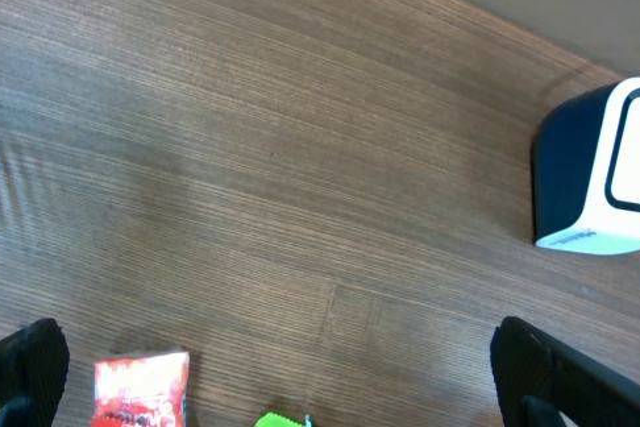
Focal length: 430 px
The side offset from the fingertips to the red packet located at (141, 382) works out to 0.077 meters left.
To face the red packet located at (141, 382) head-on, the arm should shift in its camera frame down.
